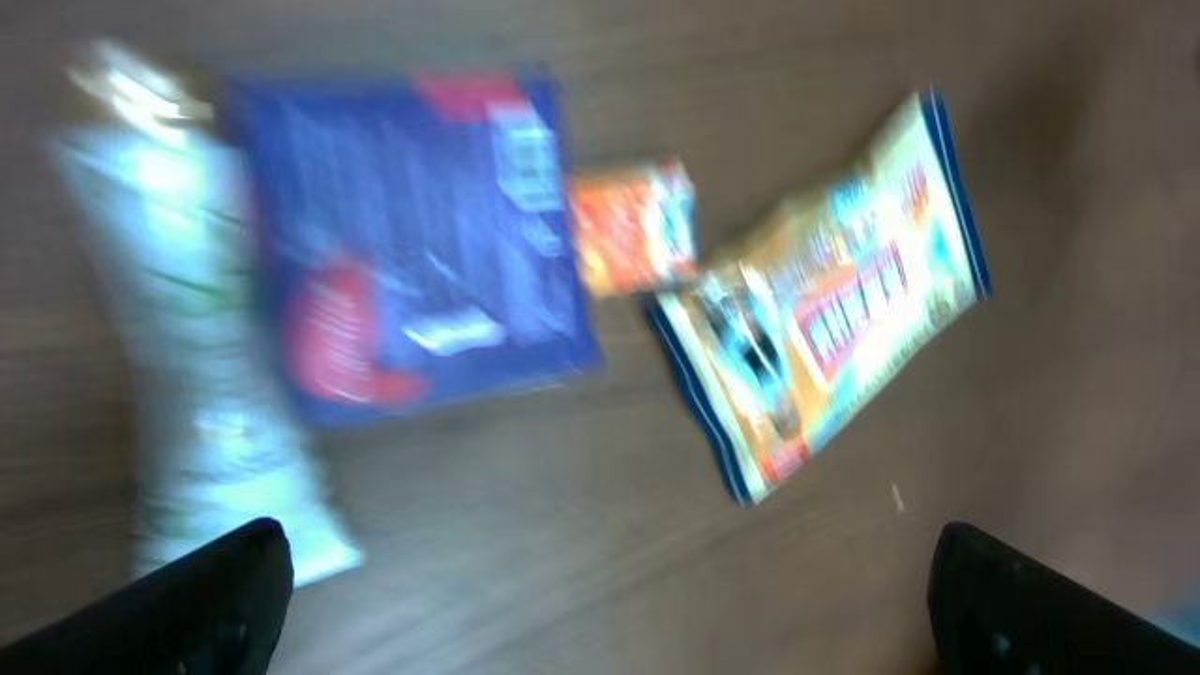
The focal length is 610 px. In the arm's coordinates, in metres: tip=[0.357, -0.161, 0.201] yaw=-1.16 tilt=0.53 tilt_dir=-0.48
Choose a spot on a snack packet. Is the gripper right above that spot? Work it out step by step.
Snack packet: pixel (810, 310)
Spot straight below the gripper: (433, 375)
Error right in the image: about 0.209 m
Error up in the image: about 0.018 m
Image right, in the arm's axes = (cos(yaw), sin(yaw)) = (cos(-1.16), sin(-1.16)) = (0.399, -0.917)
Image up, in the arm's axes = (-sin(yaw), cos(yaw)) = (0.917, 0.399)
Move = error right * image right + error up * image up = 0.209 * (0.399, -0.917) + 0.018 * (0.917, 0.399) = (0.100, -0.184) m
Goal = tip + move = (0.357, -0.161) + (0.100, -0.184) = (0.457, -0.345) m
Distance to move = sqrt(0.100^2 + (-0.184)^2) = 0.209 m
Lined up (within 0.02 m)? 0.209 >= 0.02, so no
